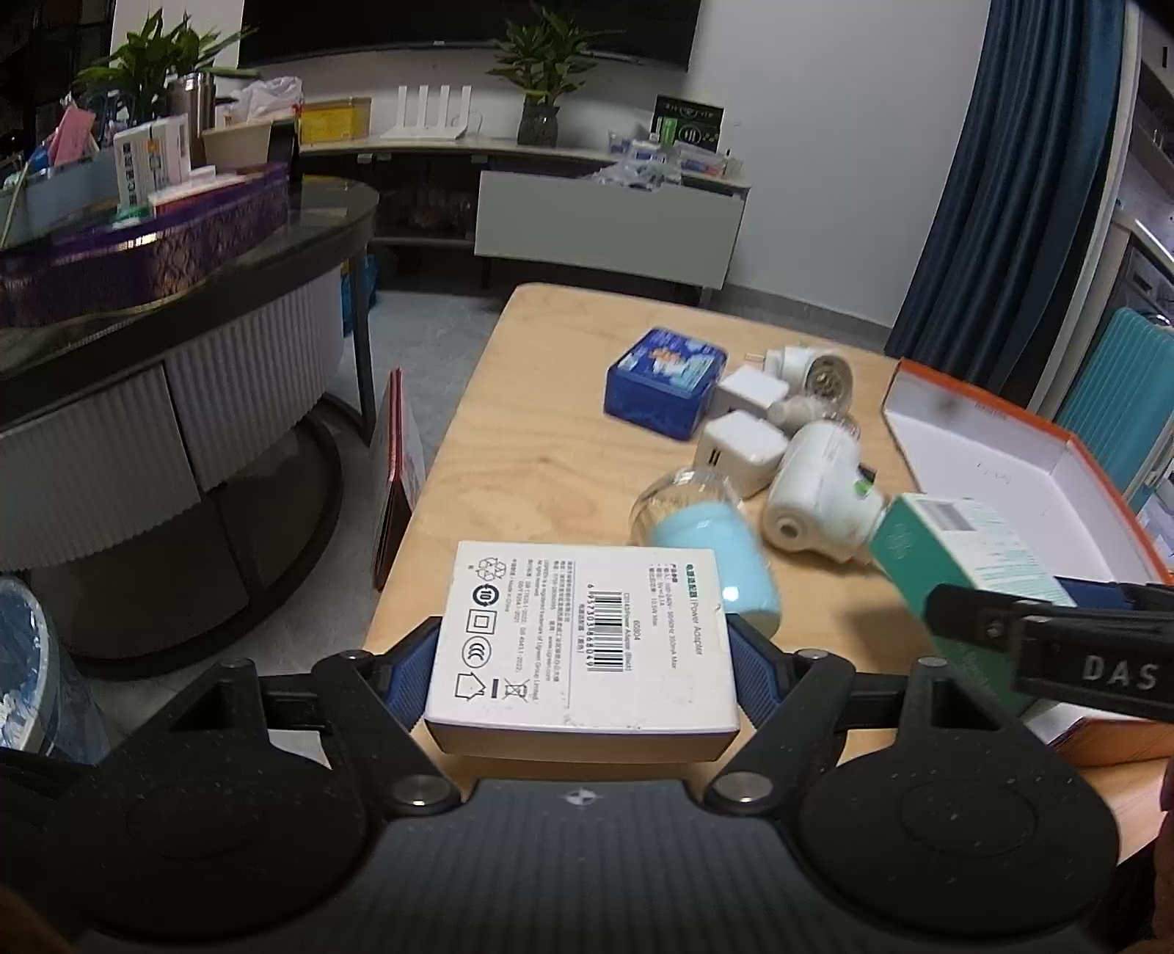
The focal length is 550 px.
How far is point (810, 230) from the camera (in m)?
1.494
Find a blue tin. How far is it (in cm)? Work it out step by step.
Location: (663, 382)
Opposite edges: (615, 363), (710, 398)
Span in the image = sqrt((710 - 615)^2 + (398 - 363)^2) = 101 px
Actual span: about 6.0 cm
Depth = focal length * actual span / span in the image = 550 * 6.0 / 101 = 32.7 cm
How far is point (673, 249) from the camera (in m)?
1.156
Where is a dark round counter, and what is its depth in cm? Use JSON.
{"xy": [184, 309], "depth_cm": 28.2}
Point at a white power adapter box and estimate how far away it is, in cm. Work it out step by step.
Location: (584, 632)
Opposite edges: (437, 648), (732, 659)
Span in the image = sqrt((732 - 437)^2 + (659 - 648)^2) = 295 px
Actual span: about 6.9 cm
Depth = focal length * actual span / span in the image = 550 * 6.9 / 295 = 12.9 cm
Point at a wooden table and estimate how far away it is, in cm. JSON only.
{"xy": [529, 412], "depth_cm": 32.5}
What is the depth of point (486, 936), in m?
0.038
